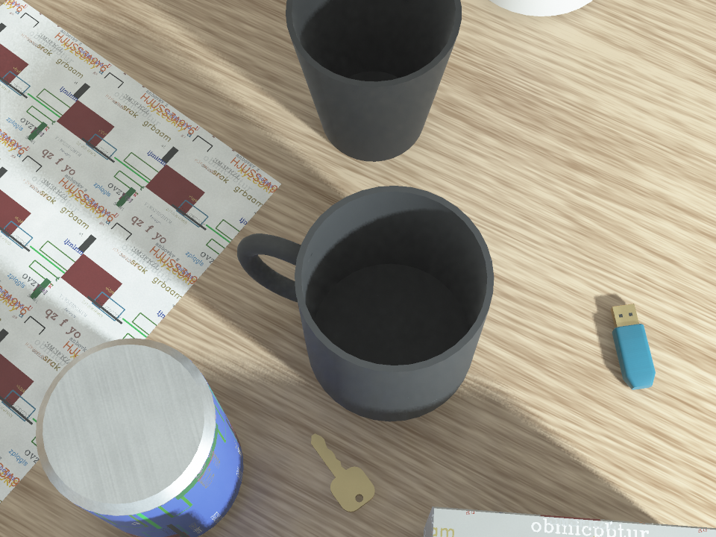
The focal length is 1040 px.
How far is the mug at column 385, row 297 to pixel column 348, row 475? Measure in cm. A rough figure will do. Number only. 10
How far is the plug at column 632, row 347 to the cup at column 373, row 56? Measure in cm. A rough figure will do. Number only. 22
How far is pixel column 540, row 372 to pixel column 667, row 70? Measure in cm. A rough figure will do. Number only. 20
How far is the can at column 139, row 440 to pixel column 120, row 329? Measure in cm. A rough figure will do. Number only. 14
How far is pixel column 22, row 140 to pixel column 180, row 414? Measure in cm. A rough figure will do. Number only. 25
